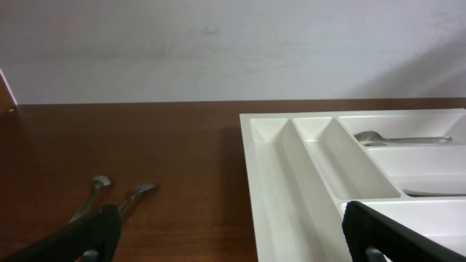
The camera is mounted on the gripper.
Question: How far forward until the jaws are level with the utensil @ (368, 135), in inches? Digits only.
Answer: 12.6

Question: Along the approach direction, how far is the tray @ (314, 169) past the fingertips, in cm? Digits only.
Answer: 18.6

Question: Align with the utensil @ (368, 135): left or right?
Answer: right

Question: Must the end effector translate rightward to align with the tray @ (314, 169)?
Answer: Yes.

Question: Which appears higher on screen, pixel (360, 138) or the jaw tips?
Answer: Pixel (360, 138).

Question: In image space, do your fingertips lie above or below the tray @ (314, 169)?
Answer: Below.

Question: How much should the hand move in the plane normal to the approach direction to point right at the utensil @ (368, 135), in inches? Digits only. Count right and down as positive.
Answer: (9.8, 5.0)

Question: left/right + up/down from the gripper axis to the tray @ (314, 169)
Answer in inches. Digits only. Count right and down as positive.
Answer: (4.2, 4.3)

